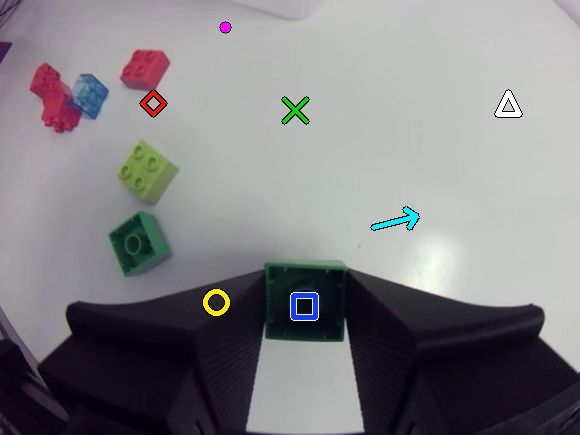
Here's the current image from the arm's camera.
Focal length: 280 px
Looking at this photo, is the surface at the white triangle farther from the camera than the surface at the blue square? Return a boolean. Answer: true
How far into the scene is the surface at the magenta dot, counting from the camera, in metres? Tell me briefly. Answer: Somewhere near 0.198 meters.
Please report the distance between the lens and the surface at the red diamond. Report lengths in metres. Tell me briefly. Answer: 0.190 meters or so.
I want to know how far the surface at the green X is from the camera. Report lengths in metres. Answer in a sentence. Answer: It's 0.184 meters away.
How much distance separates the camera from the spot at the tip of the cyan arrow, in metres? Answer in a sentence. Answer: That's 0.171 meters.
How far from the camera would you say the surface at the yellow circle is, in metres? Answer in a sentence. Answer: The surface at the yellow circle sits about 0.062 meters away.
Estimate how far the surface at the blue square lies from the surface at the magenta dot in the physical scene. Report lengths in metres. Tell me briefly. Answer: Roughly 0.234 meters.
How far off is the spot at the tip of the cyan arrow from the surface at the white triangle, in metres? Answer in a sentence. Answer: It's about 0.157 meters.
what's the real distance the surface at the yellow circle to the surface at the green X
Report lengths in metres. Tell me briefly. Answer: Somewhere around 0.156 meters.
